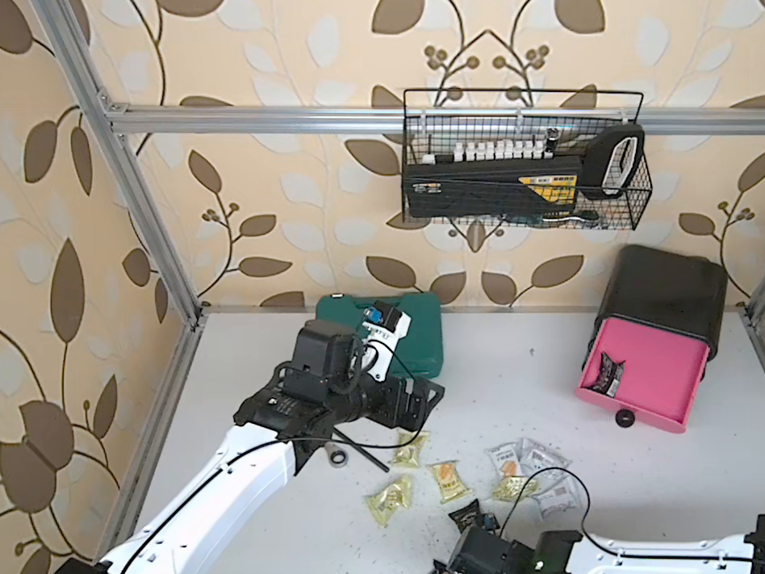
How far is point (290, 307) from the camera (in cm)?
126.0
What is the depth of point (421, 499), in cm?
96.4
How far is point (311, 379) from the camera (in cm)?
62.2
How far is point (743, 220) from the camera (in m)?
1.10
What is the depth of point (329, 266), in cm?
118.8
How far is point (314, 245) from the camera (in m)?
1.14
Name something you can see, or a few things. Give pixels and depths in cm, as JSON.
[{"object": "black tool box in basket", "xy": [475, 179], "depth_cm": 83.4}, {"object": "white cookie packet orange print", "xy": [506, 457], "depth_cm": 99.3}]
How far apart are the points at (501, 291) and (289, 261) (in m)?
0.43
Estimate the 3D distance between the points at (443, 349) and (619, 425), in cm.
37.4
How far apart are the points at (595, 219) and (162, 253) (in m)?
0.80
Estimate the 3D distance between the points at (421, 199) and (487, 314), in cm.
42.8
